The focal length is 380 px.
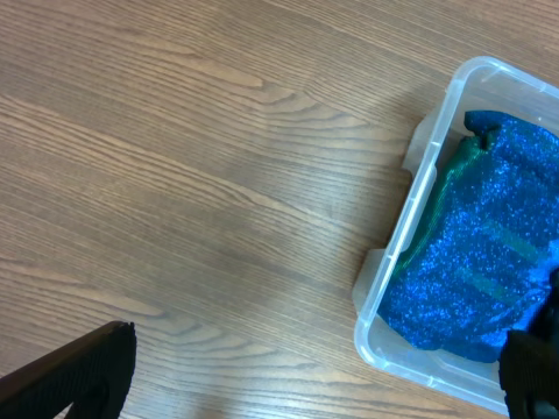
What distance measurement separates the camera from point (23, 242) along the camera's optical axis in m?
0.441

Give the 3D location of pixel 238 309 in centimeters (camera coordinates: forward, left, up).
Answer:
(43.7, 4.6, -11.3)

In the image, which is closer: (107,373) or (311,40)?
(107,373)

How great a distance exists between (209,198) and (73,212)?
148 millimetres

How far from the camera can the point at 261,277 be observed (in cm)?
43.7

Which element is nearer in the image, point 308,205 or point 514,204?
point 514,204

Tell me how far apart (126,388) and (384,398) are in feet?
1.360

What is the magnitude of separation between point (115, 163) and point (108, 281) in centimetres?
13.1

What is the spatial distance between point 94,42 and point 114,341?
0.444 m

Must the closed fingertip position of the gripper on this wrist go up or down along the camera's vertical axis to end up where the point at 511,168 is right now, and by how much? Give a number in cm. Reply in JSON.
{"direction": "up", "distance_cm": 6.9}

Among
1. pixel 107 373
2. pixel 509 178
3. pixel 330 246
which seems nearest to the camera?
pixel 107 373

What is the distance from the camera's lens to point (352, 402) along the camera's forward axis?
1.426ft

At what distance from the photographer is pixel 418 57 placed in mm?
437

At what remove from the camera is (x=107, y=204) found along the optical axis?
43.9 centimetres

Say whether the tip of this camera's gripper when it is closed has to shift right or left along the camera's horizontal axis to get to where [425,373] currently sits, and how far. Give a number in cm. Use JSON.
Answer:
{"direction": "right", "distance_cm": 11.6}

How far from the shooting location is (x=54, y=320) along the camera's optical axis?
1.443 ft

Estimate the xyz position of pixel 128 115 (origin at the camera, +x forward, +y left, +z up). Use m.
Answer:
(0.440, 0.167, 0.105)

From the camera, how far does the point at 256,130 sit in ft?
1.437

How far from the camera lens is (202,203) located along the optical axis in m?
0.438

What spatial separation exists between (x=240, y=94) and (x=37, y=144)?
0.229 metres

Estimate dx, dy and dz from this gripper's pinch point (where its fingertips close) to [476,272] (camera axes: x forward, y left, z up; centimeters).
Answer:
(22.3, -16.6, -2.2)

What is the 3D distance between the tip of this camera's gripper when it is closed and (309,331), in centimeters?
35.8

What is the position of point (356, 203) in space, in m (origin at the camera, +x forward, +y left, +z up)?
(0.436, -0.091, 0.007)

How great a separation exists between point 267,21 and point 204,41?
0.076 m

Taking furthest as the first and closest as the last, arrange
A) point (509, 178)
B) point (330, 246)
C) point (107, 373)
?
point (330, 246) > point (509, 178) > point (107, 373)

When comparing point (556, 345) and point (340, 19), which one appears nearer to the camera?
point (556, 345)

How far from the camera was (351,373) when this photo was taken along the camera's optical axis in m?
0.435
